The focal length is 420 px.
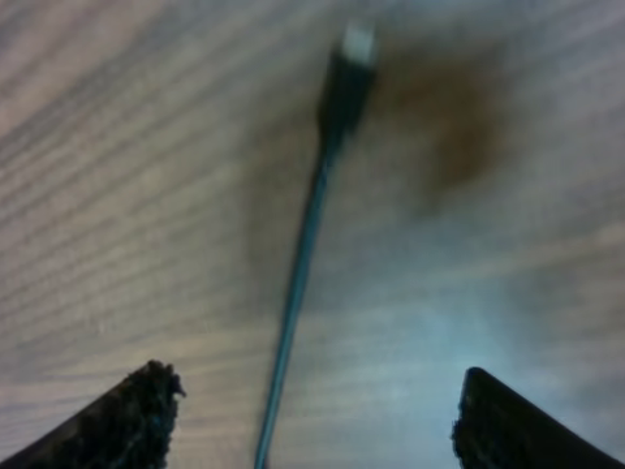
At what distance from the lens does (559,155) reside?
0.369 ft

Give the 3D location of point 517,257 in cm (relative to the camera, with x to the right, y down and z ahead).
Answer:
(6.2, 0.7, 12.6)

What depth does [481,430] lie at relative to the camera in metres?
0.08

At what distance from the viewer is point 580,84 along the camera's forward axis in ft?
0.34

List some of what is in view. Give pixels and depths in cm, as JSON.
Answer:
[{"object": "charger", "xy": [300, 261], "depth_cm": 14.1}]

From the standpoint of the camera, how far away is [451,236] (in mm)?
127

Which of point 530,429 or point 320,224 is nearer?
point 530,429

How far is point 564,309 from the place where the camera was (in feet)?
0.42

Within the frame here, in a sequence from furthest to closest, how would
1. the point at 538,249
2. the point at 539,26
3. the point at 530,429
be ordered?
1. the point at 538,249
2. the point at 539,26
3. the point at 530,429

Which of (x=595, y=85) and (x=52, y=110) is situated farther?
(x=52, y=110)

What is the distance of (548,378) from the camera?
140 mm

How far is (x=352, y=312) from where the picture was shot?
14.4cm

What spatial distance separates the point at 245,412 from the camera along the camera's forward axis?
0.565 ft

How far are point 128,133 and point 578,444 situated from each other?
5.42 inches

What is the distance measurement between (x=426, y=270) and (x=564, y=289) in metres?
0.04

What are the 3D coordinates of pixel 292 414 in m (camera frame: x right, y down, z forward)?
(-0.008, 0.072, 0.168)

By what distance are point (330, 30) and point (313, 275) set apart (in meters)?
0.07

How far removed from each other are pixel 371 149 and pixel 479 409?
0.07 meters
